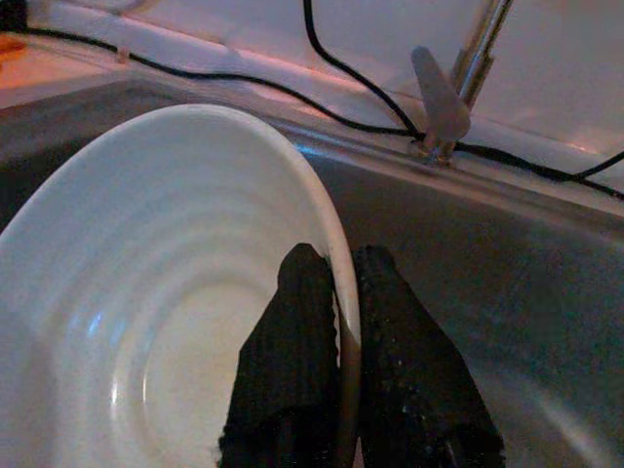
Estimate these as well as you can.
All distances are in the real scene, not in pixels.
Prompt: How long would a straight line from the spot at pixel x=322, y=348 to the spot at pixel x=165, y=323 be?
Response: About 11.3 centimetres.

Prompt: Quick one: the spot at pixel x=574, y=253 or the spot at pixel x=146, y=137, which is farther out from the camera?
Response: The spot at pixel x=574, y=253.

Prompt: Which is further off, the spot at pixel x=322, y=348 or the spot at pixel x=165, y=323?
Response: The spot at pixel x=165, y=323.

